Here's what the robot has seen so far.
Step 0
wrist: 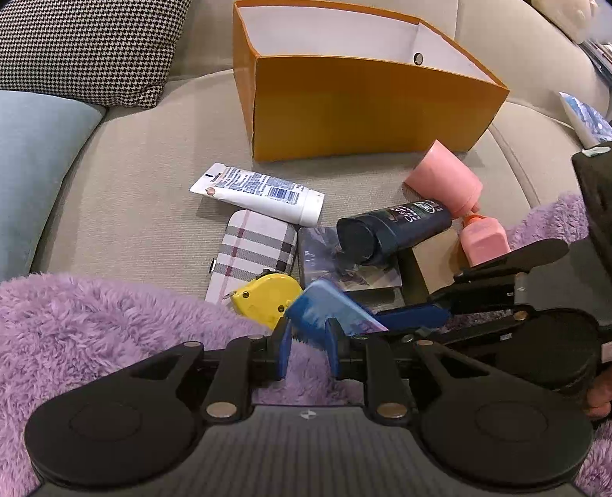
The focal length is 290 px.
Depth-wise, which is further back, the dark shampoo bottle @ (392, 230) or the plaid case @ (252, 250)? The plaid case
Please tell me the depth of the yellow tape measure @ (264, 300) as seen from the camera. 188 mm
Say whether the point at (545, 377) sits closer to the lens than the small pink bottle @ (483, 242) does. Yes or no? Yes
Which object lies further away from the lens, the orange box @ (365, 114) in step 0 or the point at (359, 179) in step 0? The point at (359, 179) in step 0
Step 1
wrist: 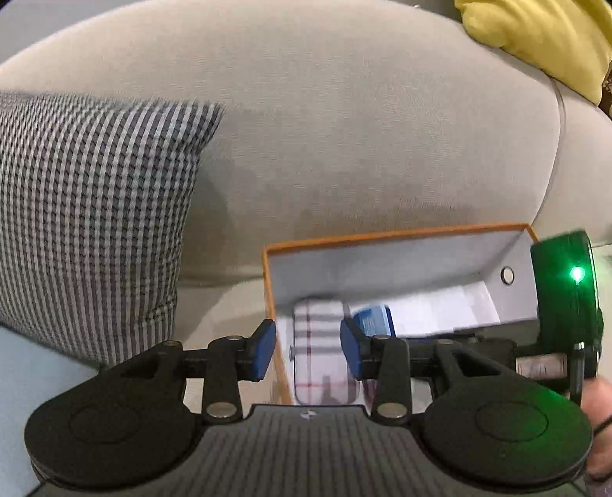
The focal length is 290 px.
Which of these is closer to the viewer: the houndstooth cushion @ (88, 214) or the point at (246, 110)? The houndstooth cushion @ (88, 214)
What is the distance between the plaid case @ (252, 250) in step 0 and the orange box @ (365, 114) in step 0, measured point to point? 152 mm
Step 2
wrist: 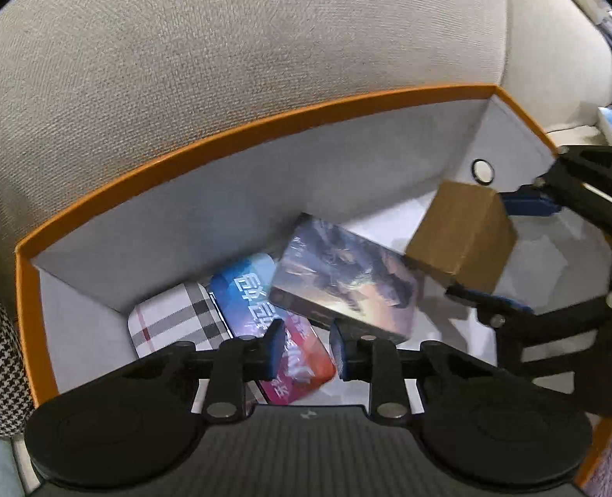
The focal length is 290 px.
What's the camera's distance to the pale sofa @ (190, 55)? 120 mm
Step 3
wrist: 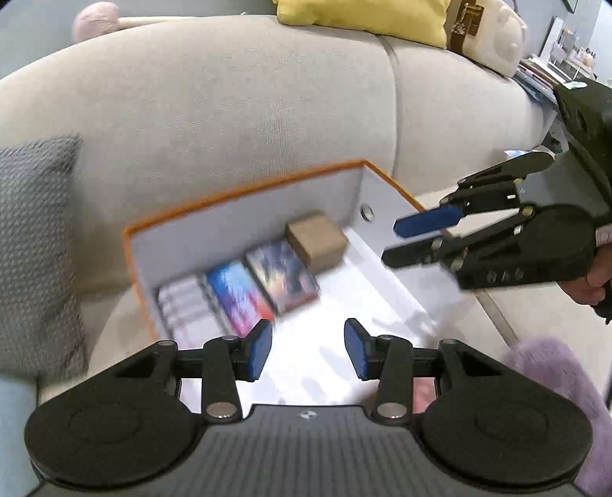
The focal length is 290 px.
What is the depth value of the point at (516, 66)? 515 mm
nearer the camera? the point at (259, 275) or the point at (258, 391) The point at (258, 391)
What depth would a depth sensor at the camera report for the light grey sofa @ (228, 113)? 291 mm
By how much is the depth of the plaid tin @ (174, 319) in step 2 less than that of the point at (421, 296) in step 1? 128 mm
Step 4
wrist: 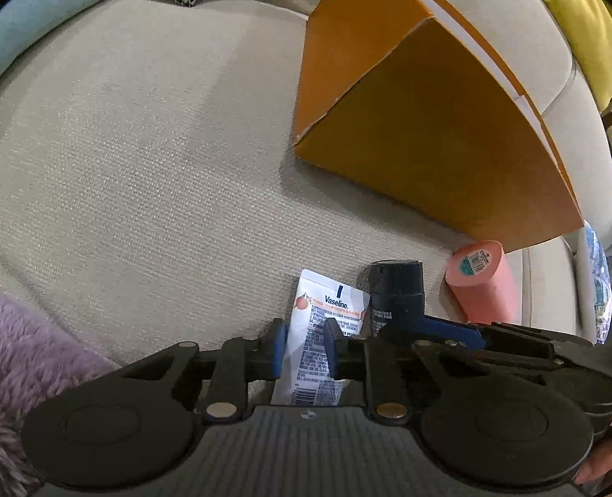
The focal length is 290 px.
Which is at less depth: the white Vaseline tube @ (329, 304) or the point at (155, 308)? The point at (155, 308)
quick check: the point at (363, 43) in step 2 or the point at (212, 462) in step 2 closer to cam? The point at (212, 462) in step 2
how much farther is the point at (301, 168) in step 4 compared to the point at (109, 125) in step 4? 51 mm
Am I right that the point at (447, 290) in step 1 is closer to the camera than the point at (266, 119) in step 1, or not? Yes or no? No
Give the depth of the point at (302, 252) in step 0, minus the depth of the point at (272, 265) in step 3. -119 mm
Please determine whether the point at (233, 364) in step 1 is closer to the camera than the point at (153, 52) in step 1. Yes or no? Yes
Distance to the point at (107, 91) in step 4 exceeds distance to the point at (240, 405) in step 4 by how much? 59 mm
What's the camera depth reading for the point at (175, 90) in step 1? 176 mm
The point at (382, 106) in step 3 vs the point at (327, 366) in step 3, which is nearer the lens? The point at (327, 366) in step 3
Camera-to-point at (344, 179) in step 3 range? 354 mm
